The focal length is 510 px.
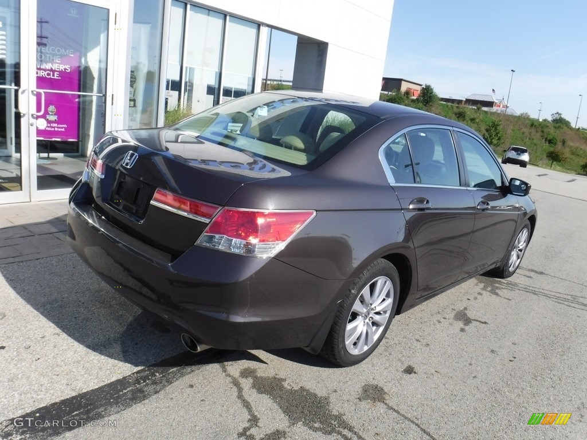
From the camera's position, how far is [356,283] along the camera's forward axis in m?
2.88

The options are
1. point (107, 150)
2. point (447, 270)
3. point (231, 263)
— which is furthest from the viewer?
point (447, 270)

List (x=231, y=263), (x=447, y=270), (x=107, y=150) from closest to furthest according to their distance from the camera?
(x=231, y=263) < (x=107, y=150) < (x=447, y=270)

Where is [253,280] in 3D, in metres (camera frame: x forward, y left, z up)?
(2.40, 0.19, -0.29)

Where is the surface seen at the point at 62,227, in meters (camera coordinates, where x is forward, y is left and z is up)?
(5.04, 2.29, -0.08)

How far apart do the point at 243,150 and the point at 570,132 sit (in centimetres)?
8173

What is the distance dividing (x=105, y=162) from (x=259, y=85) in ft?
25.4

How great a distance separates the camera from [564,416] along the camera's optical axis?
305 centimetres

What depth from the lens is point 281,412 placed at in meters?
2.67

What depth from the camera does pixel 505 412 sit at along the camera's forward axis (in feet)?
9.78

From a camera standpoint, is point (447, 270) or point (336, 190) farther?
point (447, 270)

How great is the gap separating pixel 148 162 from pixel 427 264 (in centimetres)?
201

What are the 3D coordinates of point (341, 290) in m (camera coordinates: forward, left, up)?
(2.79, -0.27, -0.38)

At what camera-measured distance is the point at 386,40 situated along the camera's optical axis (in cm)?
1377

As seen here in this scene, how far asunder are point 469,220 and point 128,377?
272 cm

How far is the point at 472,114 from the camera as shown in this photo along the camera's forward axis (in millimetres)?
65375

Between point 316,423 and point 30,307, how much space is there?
2.08 meters

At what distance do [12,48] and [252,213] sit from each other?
4607 millimetres

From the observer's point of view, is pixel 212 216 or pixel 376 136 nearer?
pixel 212 216

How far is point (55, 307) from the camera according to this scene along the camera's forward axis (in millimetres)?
3443

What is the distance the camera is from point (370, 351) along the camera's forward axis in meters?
3.30

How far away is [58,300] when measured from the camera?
3545 mm

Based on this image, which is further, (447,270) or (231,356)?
(447,270)
